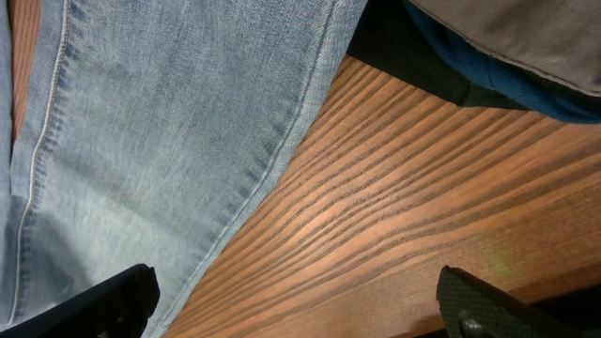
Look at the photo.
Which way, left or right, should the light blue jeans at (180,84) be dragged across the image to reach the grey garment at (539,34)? right
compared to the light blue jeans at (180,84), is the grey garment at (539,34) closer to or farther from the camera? closer
